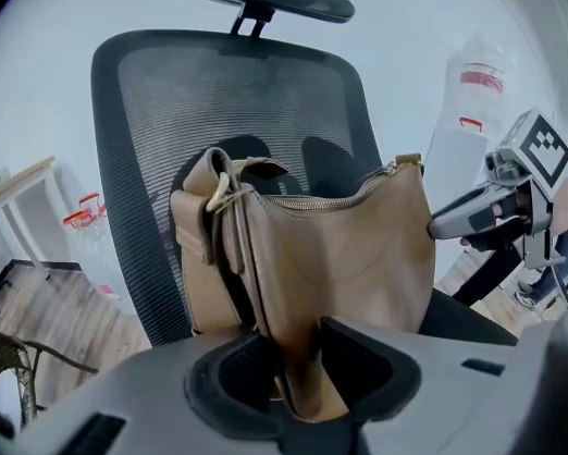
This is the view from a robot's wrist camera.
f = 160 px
distance between point (284, 370) and point (262, 324) (mm) = 34
distance between point (161, 236) and point (315, 90) (mm) = 342
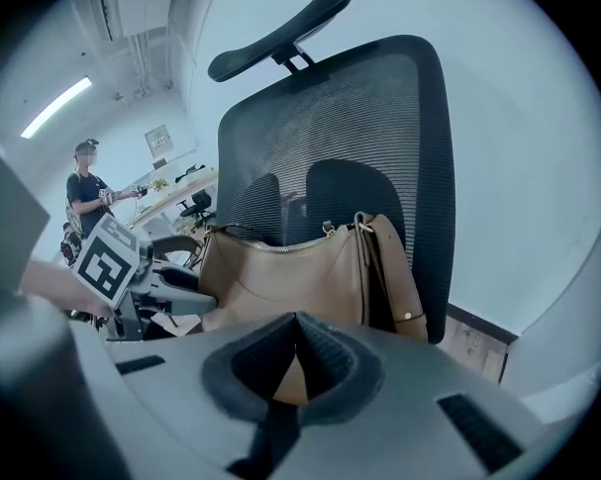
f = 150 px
distance between point (406, 120) and point (225, 312) (mm) = 385
distance between point (181, 168) and point (183, 210) (mm) = 870
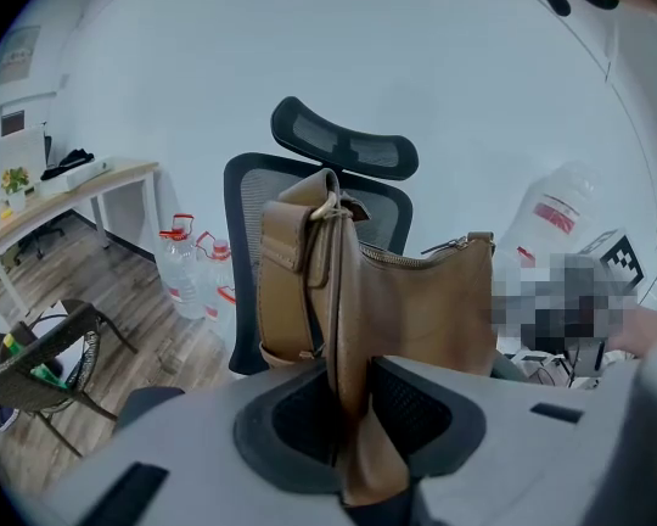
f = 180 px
distance between point (191, 252) and point (332, 155) (mm) = 733
distance between point (278, 177) and point (315, 124) (mm) = 155
